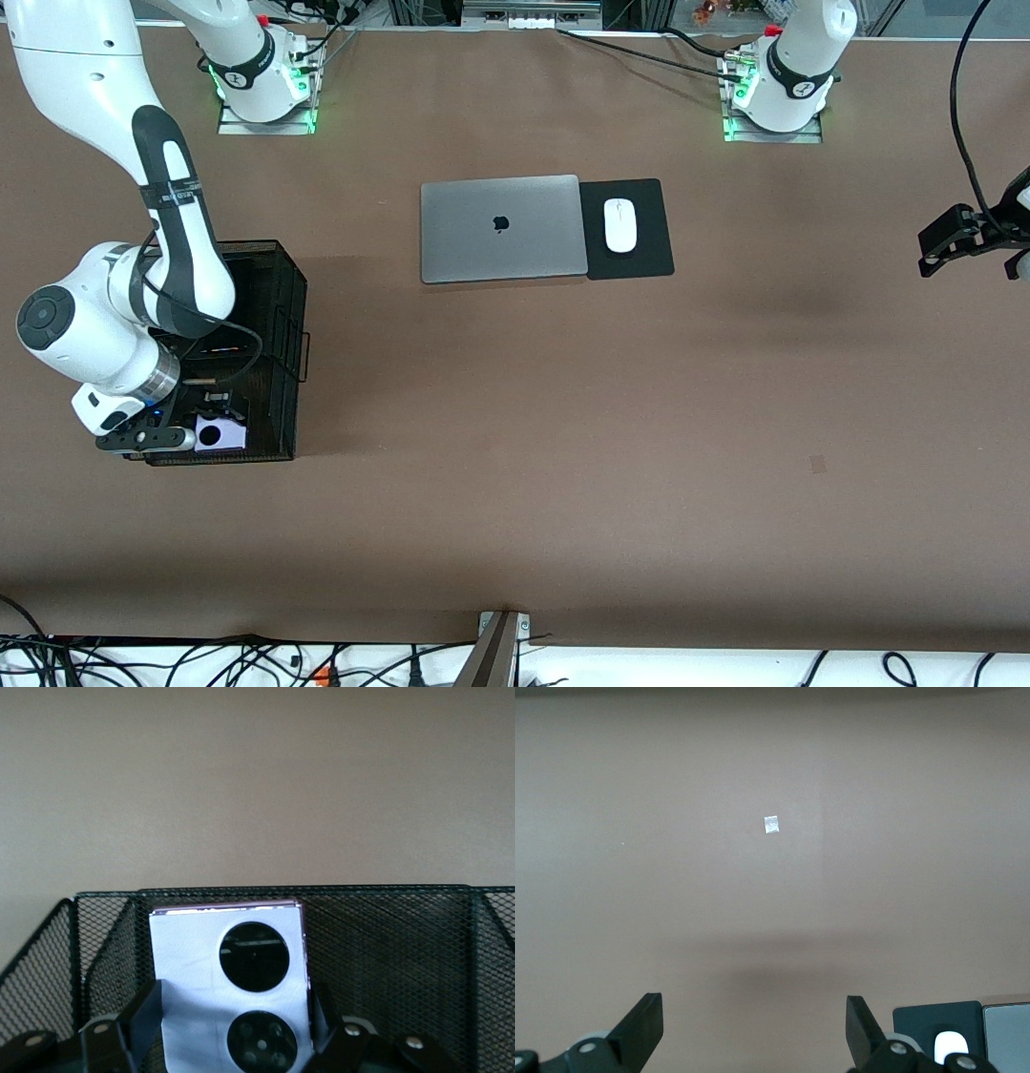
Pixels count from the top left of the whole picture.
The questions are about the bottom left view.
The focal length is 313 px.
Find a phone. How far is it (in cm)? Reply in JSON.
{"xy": [233, 952], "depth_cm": 14.7}
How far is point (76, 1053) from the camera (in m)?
0.104
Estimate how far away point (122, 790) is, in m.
0.238
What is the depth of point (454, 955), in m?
0.211
